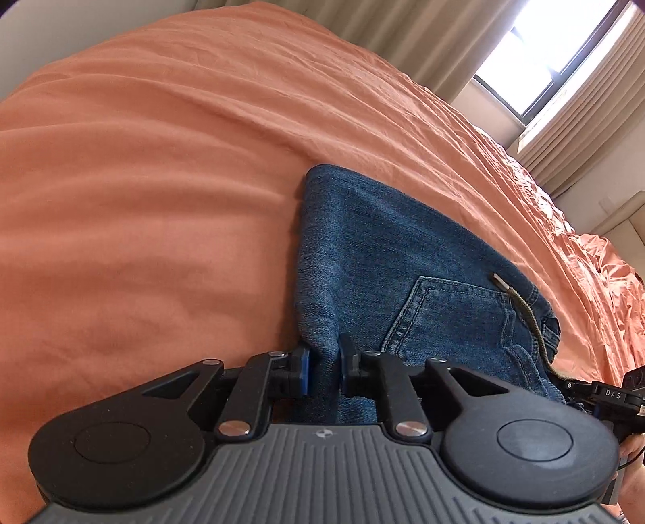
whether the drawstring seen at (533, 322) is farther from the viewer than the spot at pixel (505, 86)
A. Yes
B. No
B.
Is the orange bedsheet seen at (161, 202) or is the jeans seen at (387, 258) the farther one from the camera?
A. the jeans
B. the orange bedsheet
A.
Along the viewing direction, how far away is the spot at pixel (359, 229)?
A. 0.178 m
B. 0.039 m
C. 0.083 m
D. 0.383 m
A.
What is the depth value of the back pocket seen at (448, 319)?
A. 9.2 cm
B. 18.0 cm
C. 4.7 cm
B.
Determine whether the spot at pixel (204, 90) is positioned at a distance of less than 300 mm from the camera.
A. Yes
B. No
A.
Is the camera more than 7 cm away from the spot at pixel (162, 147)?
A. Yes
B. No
A.
